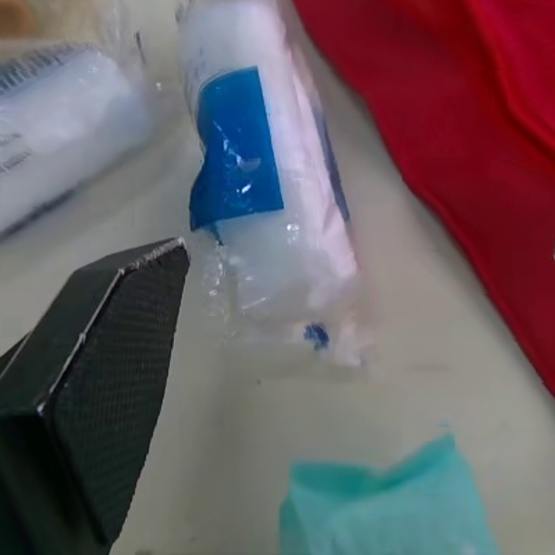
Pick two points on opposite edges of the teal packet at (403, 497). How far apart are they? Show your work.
Actual size ≈ 3.9 cm
Edge pixels: (285, 497), (480, 497)
Size in pixels = 480 − 285 = 195 px
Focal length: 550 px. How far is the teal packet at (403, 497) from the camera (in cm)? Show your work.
Distance = focal length × actual size ÷ size in pixels = 550 × 3.9 ÷ 195 = 11.0 cm
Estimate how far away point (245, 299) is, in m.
0.128
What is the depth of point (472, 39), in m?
0.183
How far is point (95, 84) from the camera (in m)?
0.140
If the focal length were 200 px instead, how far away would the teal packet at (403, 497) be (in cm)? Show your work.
Distance = focal length × actual size ÷ size in pixels = 200 × 3.9 ÷ 195 = 4.0 cm
